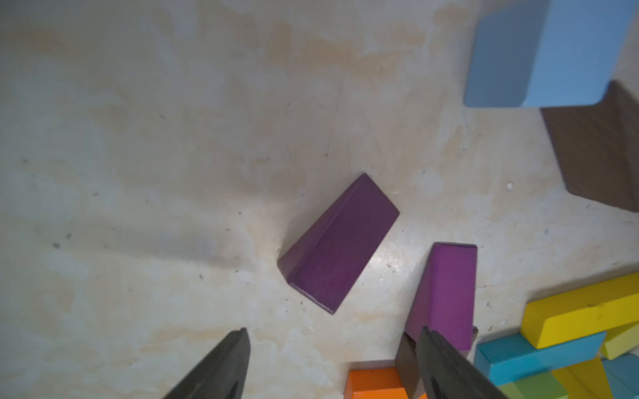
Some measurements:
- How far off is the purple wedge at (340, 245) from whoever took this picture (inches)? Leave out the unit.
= 4.0
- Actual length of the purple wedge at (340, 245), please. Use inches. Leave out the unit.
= 2.3
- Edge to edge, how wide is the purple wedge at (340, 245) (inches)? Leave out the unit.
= 1.2
